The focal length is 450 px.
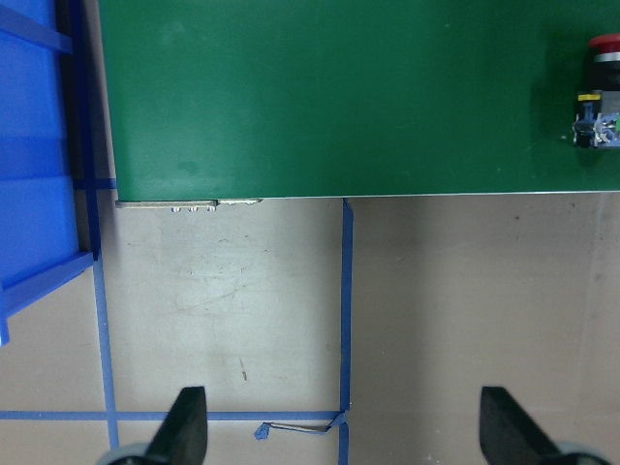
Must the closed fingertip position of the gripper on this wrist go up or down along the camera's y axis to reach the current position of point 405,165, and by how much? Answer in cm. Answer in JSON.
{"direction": "up", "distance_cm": 11.1}

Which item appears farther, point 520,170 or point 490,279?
point 490,279

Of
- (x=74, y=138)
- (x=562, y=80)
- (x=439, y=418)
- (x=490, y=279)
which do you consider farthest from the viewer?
(x=439, y=418)

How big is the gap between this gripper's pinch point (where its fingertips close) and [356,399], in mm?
324

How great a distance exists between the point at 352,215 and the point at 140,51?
0.223 m

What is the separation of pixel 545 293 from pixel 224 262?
31.7 centimetres

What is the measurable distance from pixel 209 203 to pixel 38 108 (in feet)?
0.517

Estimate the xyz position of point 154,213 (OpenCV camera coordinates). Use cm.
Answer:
(-14.9, -2.0, 42.4)

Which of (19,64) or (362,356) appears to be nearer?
(19,64)

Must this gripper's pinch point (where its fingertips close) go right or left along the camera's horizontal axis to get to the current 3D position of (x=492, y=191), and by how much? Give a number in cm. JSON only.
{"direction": "right", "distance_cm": 12.8}

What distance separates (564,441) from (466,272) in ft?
0.717

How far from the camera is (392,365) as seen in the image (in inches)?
17.93

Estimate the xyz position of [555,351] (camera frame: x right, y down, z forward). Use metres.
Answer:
(0.246, 0.118, 0.454)

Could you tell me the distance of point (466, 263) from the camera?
436mm

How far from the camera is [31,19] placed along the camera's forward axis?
334mm

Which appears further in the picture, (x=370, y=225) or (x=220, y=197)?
(x=370, y=225)

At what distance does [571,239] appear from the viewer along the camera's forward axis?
432 millimetres

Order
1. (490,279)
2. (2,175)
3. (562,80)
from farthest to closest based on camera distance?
(490,279), (562,80), (2,175)

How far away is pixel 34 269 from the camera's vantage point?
1.154 ft

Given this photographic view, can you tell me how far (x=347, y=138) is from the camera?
0.342m

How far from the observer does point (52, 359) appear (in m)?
0.451

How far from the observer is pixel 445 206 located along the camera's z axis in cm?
42.5

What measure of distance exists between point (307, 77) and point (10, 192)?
0.231m

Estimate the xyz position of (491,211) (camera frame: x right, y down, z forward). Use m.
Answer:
(0.170, -0.022, 0.426)

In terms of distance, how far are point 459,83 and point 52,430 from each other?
1.680 feet

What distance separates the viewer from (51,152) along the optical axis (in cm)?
37.8

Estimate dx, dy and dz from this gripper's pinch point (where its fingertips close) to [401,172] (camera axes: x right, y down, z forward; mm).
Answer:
(56, -105, 187)
